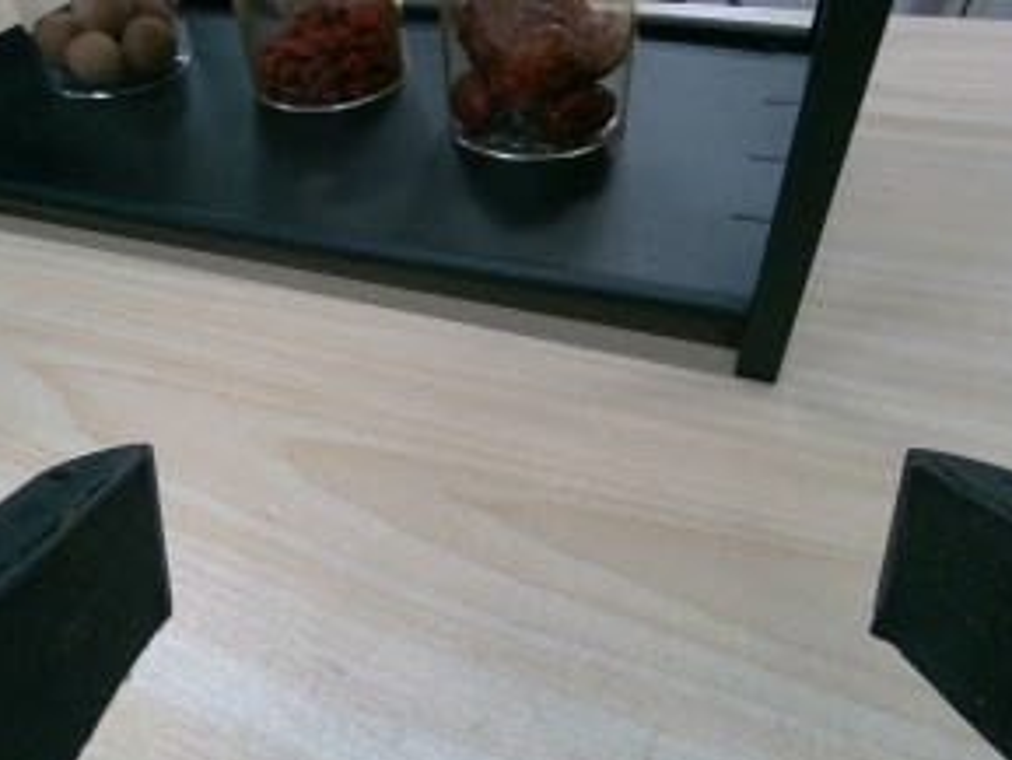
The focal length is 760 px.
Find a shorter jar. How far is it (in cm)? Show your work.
Position in the image: (537, 54)
Endpoints: (446, 80), (628, 80)
Size in pixels = 628 − 446 = 182 px
Physical size ≈ 6.1 cm
Depth = focal length × physical size ÷ size in pixels = 760 × 6.1 ÷ 182 = 25.5 cm
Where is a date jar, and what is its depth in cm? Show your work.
Position in the image: (320, 43)
Endpoints: (250, 56), (404, 56)
Size in pixels = 404 − 250 = 154 px
Physical size ≈ 6.0 cm
Depth = focal length × physical size ÷ size in pixels = 760 × 6.0 ÷ 154 = 29.6 cm
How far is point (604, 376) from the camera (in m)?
0.194
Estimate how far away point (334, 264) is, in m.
0.231
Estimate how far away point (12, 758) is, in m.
0.064
